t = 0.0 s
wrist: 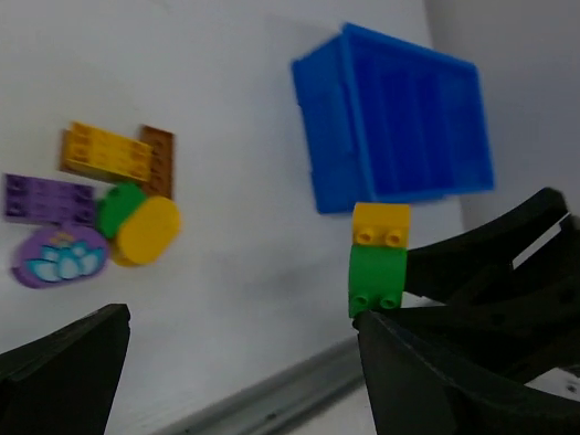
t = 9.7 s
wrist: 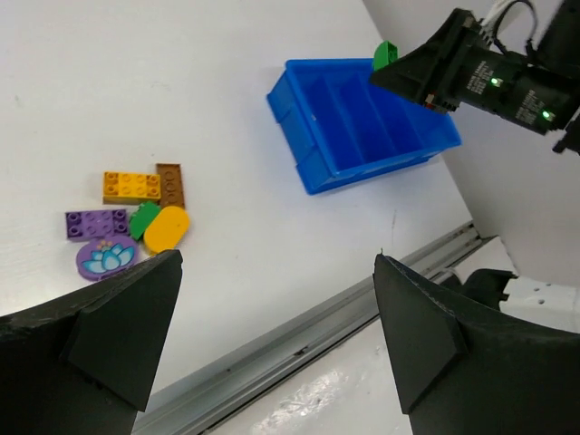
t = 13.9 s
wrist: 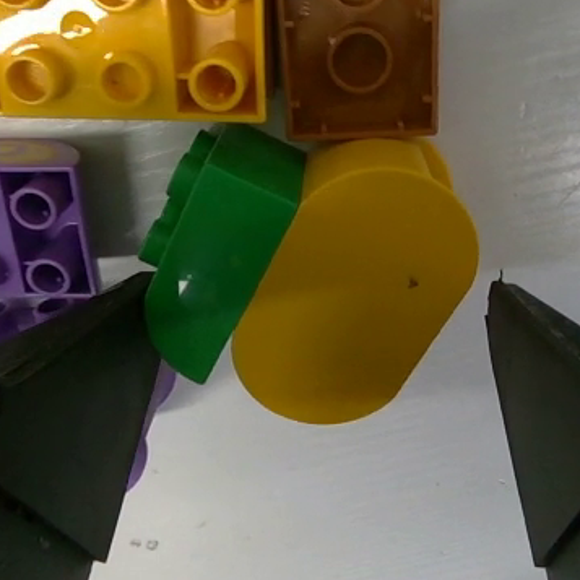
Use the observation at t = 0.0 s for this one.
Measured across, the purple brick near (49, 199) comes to 3.2 cm.
